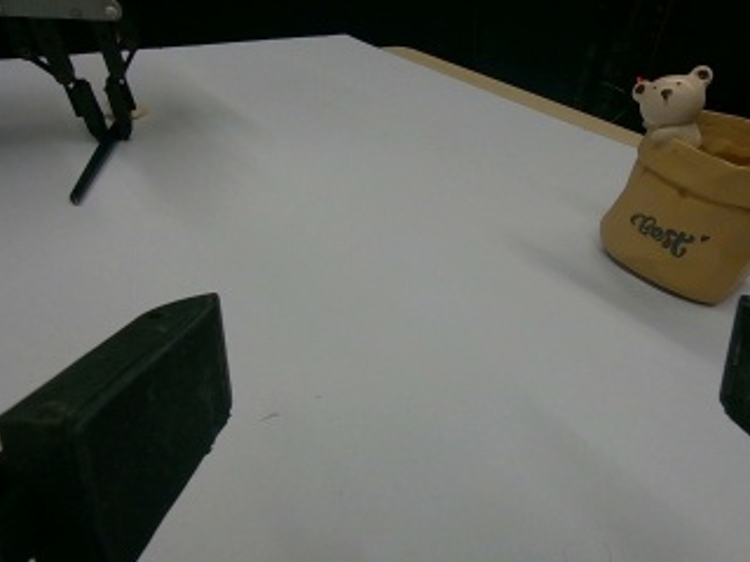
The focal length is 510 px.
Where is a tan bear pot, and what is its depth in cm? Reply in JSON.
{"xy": [692, 221], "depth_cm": 24.2}
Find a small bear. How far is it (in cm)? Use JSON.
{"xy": [671, 99], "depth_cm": 23.2}
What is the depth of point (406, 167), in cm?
37.4
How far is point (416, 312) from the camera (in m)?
0.243
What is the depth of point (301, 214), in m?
0.307
